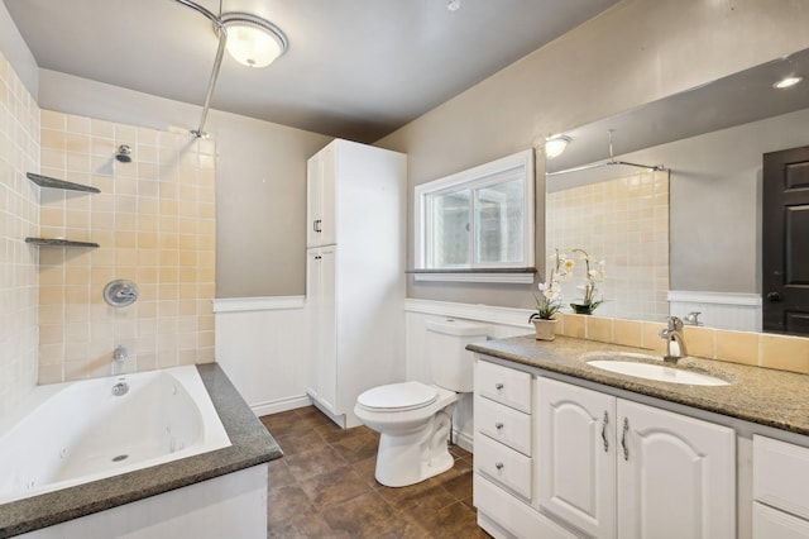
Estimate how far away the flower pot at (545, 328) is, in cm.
174.0
